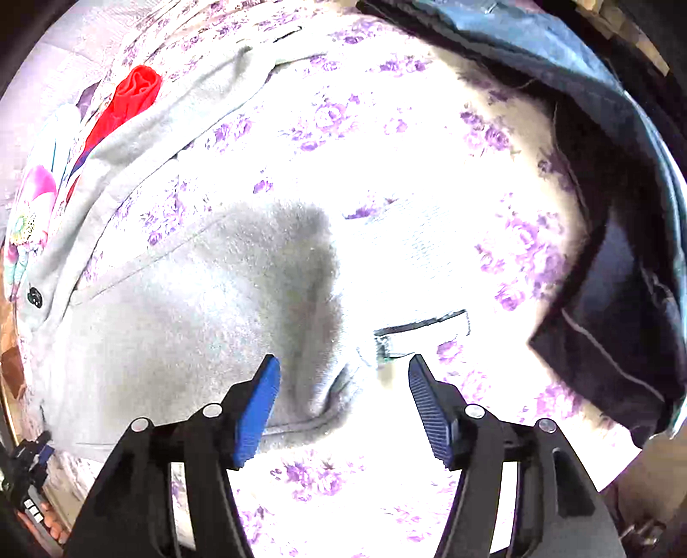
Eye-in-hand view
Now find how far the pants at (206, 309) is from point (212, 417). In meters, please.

0.100 meters

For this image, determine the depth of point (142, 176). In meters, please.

0.199 meters

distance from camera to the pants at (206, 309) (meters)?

0.152 meters

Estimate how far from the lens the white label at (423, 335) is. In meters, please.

0.125 meters

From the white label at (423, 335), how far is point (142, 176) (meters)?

0.302 meters

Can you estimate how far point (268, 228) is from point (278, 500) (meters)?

0.185 meters

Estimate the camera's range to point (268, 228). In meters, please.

0.148 meters

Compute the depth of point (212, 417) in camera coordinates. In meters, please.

0.068 meters

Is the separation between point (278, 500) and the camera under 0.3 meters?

yes

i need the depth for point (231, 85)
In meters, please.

0.173 meters

